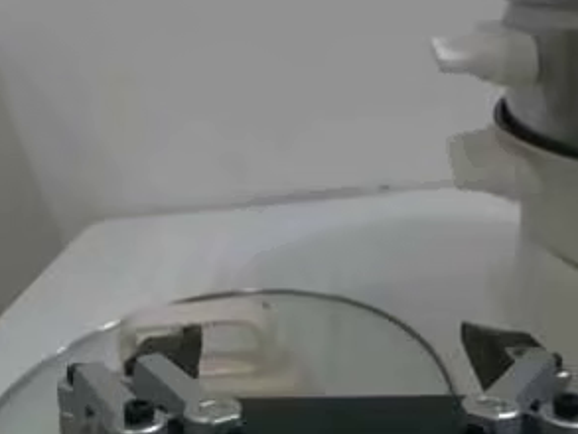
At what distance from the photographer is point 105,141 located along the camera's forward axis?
27.70 inches

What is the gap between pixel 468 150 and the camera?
352mm

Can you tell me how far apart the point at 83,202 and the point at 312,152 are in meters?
0.264

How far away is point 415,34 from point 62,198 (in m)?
0.424

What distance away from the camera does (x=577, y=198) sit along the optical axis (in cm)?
28.6

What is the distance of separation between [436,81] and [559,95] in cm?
38.7

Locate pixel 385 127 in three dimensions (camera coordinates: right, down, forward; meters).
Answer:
(0.102, -0.095, 0.678)

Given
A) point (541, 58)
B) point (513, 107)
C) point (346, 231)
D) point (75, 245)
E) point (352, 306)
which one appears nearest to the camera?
point (541, 58)

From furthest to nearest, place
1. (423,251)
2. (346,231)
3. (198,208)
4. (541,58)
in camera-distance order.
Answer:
(198,208)
(346,231)
(423,251)
(541,58)

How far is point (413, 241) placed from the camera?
0.574m

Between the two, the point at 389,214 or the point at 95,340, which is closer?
the point at 95,340

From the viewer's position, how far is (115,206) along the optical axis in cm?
73.0

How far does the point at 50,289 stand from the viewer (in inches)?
22.83

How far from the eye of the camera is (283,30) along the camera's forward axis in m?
0.649

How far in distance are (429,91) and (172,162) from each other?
0.284 m

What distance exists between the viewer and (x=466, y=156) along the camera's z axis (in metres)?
0.348

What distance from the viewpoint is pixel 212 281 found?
0.552 meters

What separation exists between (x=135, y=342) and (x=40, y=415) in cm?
9.8

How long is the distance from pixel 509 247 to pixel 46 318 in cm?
38.4

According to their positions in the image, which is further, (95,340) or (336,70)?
(336,70)

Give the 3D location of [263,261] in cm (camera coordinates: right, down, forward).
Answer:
(-2.2, 3.9, 57.8)

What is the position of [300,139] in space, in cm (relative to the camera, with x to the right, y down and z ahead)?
(1.3, -8.3, 68.9)
